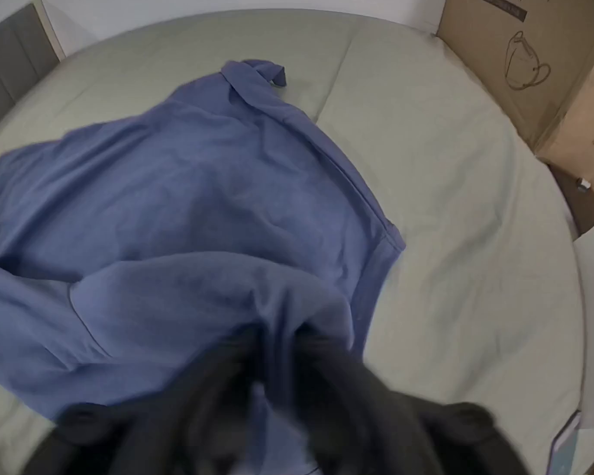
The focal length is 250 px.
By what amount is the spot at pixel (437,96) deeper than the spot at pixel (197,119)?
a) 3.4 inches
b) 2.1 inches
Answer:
a) 3.4 inches
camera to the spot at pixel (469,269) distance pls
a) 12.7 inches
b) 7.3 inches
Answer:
b) 7.3 inches
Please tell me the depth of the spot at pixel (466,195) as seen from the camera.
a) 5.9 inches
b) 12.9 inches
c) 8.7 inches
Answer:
c) 8.7 inches
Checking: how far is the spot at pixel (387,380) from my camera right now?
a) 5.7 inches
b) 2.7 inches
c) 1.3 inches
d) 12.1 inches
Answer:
a) 5.7 inches
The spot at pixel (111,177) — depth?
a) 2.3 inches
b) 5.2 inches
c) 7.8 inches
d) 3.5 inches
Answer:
c) 7.8 inches
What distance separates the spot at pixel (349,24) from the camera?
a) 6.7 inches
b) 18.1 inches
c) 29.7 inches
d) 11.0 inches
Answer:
b) 18.1 inches
